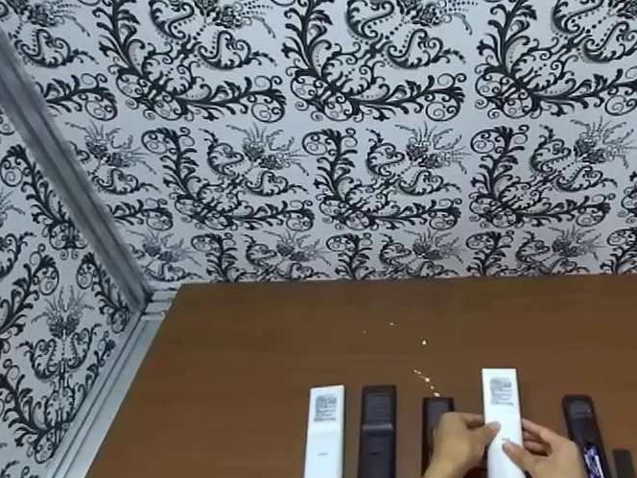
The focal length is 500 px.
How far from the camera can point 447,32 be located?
1.926ft

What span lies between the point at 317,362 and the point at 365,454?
183mm

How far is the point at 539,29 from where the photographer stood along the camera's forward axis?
0.563 metres

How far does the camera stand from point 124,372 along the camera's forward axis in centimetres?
89.1

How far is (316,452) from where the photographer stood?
2.162ft

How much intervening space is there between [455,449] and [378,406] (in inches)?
7.16

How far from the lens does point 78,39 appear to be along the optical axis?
0.719 metres

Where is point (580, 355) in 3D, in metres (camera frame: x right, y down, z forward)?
(0.410, 0.183, 0.721)

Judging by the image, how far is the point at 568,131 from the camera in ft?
2.117

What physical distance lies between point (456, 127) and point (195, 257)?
1.716 ft

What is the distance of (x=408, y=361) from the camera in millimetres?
771

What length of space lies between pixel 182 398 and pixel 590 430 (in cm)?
59.3

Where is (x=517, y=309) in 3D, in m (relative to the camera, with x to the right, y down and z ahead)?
(0.336, 0.120, 0.804)

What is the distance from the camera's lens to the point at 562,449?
54.4 cm

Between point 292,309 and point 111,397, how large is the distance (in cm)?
30.4

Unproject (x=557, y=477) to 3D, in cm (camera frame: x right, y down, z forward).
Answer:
(27.0, 27.3, 52.0)

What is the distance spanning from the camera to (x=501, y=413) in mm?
632
